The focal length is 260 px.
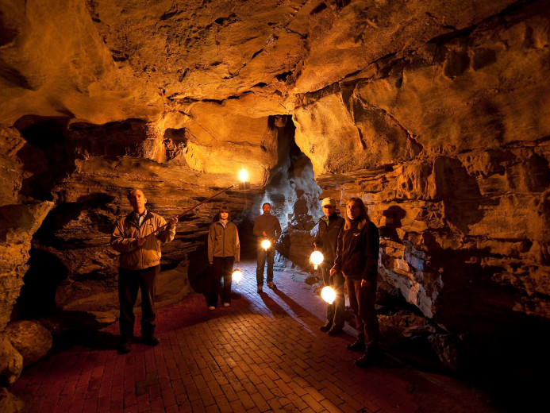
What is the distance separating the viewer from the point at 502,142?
10.2 feet

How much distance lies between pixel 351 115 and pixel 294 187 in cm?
818

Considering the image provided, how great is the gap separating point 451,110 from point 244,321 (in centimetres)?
481

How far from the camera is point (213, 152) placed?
545 centimetres

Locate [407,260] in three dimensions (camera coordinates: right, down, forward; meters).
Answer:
(2.34, 0.96, 4.65)

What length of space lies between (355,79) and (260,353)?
14.3ft

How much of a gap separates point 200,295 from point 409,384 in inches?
195

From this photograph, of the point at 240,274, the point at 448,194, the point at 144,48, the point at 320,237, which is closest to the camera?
the point at 144,48

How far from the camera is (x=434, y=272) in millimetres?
4021

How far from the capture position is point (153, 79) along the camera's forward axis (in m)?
3.51

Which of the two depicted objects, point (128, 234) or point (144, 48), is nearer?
point (144, 48)

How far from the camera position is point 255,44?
326cm

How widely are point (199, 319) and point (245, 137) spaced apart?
156 inches

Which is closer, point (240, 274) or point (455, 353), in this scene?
point (455, 353)

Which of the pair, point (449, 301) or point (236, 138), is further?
point (236, 138)

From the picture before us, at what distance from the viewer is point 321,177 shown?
541cm

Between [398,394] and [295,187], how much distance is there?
31.5 ft

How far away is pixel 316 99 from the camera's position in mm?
4357

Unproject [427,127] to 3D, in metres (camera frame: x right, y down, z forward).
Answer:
(2.10, -1.10, 3.65)

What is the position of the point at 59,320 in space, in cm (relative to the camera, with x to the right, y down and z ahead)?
(-379, 200, 437)

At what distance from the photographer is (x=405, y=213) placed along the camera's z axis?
4.20 meters

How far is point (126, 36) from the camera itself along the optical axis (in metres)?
2.78

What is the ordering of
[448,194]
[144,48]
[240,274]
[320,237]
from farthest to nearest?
[240,274]
[320,237]
[448,194]
[144,48]
